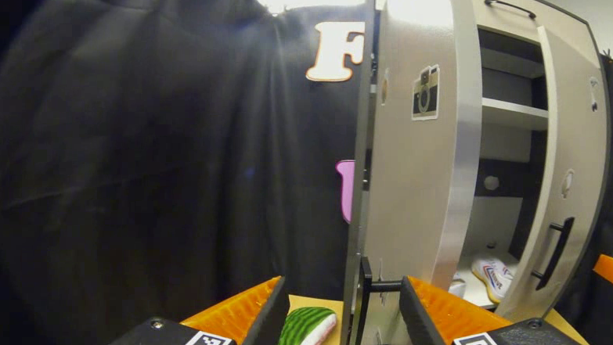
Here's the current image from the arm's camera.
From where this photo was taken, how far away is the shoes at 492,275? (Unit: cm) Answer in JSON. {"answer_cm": 40.5}
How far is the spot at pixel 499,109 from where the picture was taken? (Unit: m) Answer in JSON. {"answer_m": 0.310}
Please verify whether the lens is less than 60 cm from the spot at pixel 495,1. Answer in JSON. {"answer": true}
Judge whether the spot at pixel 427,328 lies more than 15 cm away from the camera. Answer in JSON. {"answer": false}
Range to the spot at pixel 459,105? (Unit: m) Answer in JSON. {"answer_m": 0.100}
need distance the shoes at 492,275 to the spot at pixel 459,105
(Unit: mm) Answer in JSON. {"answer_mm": 550}
